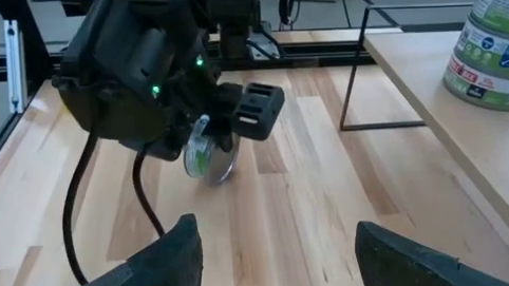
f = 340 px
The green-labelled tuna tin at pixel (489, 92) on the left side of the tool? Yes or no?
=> No.
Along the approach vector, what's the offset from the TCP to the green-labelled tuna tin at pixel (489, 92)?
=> 0.216 meters.
